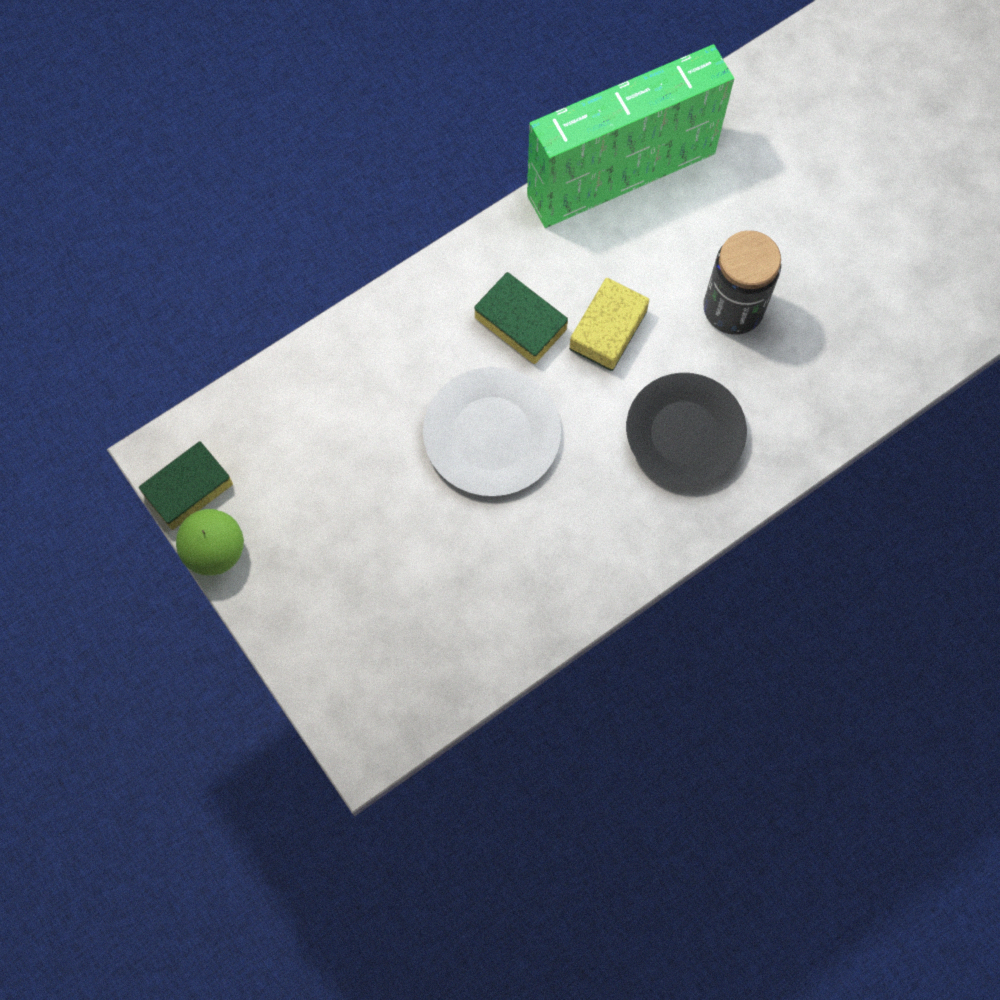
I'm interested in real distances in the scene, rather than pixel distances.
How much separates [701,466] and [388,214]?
130.2 centimetres

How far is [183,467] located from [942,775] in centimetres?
151.0

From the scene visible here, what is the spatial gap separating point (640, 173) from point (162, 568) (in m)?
1.250

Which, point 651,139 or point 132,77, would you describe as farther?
point 132,77

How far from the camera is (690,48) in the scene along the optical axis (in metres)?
3.183

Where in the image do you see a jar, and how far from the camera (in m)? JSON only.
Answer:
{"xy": [742, 282], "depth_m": 1.899}

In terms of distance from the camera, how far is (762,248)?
191.3 cm

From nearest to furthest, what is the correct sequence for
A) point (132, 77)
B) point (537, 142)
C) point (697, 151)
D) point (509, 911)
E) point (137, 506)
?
point (537, 142) → point (697, 151) → point (509, 911) → point (137, 506) → point (132, 77)

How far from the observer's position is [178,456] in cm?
194.9

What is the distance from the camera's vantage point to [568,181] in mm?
1993

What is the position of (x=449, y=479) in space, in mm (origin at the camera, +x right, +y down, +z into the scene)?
(-65, -26, 1959)

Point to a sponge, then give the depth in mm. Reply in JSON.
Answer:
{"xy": [521, 317], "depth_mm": 2009}

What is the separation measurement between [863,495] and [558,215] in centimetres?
107.7

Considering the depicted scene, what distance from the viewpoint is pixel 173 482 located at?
1.937 metres

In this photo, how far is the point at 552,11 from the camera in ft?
10.532

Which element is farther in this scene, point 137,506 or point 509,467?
point 137,506

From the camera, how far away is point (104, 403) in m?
2.933

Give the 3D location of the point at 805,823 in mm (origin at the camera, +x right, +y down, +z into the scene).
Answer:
(536, 567, 2689)

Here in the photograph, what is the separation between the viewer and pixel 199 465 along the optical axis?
1.944 metres
